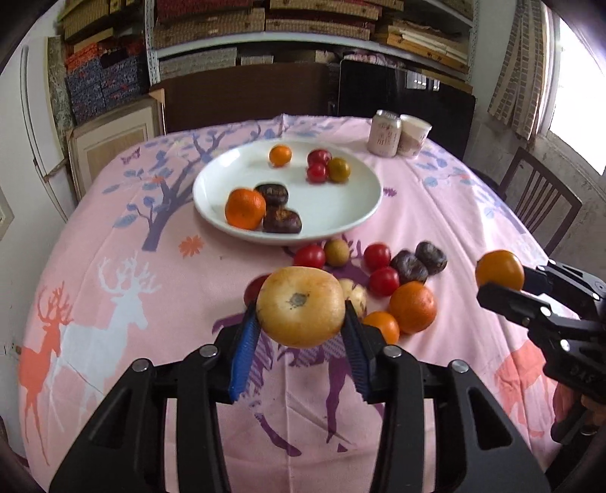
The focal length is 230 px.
### Now determine: the point at x=288, y=51 or the point at x=349, y=445, which is farther from the camera?
Given the point at x=288, y=51 and the point at x=349, y=445, the farther one from the lens is the point at x=288, y=51.

### Can you estimate how far the point at x=271, y=355 is from the point at x=223, y=281? Measure in cm.
Between the point at x=223, y=281 and the point at x=271, y=355, the distance is 8.8 cm.

### Identify whichever of the point at x=175, y=289 and the point at x=378, y=335 lies farther from the camera.
Comparing the point at x=175, y=289 with the point at x=378, y=335, the object at greater depth is the point at x=175, y=289.

### What is the true 3D distance from the point at x=234, y=424 to the point at x=175, y=289? Measure in cm.
The point at x=234, y=424 and the point at x=175, y=289 sit about 14.3 cm from each other.

### How much farther than the point at x=234, y=424 is the point at x=223, y=281 from the camera? Measure in cm.
Compared with the point at x=234, y=424, the point at x=223, y=281 is farther from the lens by 8.7 cm.

### Camera-to-point at x=271, y=355 range? Measure in cm.
Looking through the camera, the point at x=271, y=355 is about 18.0 cm away.

### distance the point at x=288, y=51 and the point at x=349, y=445
Measure in cm.
Measured in 3D, the distance from the point at x=288, y=51 to the point at x=349, y=445 is 142.3 cm.

